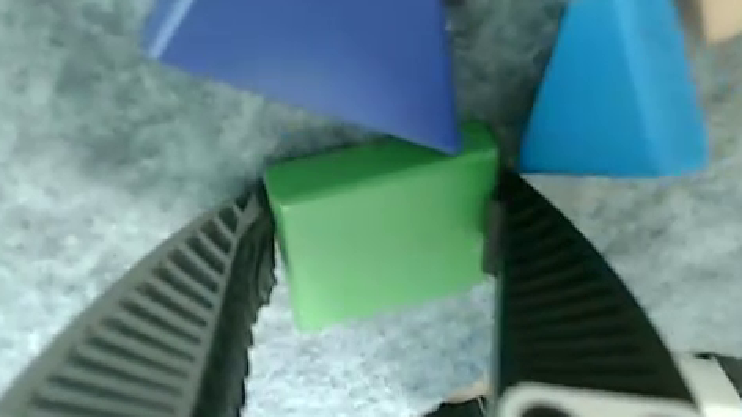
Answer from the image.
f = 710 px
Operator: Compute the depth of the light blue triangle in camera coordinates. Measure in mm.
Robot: The light blue triangle lies at roughly 92 mm from the camera.
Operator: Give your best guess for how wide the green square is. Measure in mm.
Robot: Side to side, the width of the green square is about 34 mm.
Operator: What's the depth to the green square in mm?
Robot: In this image, the depth of the green square is roughly 110 mm.
